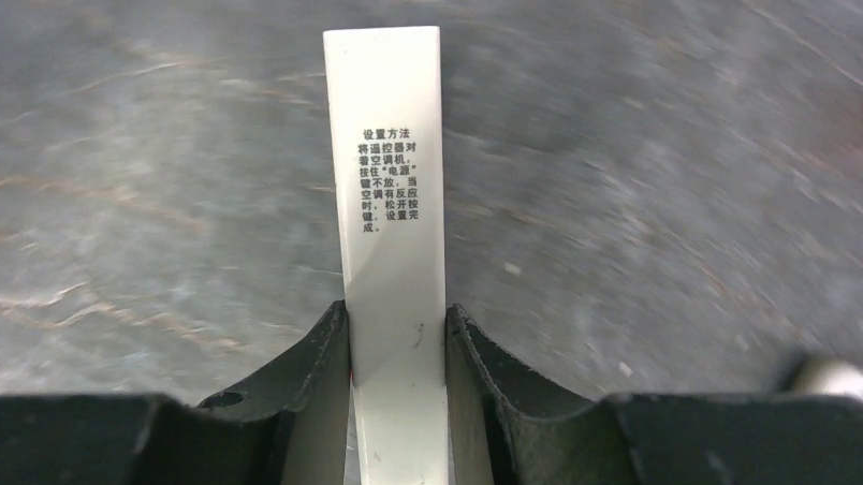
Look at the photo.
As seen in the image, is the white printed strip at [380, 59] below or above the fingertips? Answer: above
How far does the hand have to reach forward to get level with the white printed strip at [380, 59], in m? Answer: 0.032 meters
